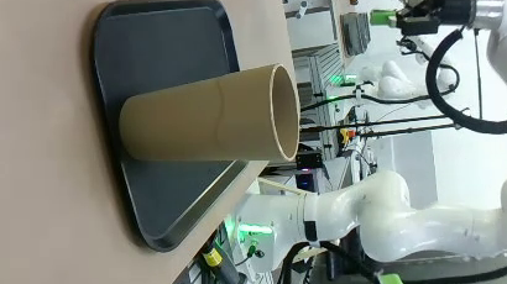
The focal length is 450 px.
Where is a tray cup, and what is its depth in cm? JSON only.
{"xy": [207, 121], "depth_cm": 37.7}
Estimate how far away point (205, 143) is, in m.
0.385
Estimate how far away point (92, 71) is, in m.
0.388
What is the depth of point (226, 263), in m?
0.823
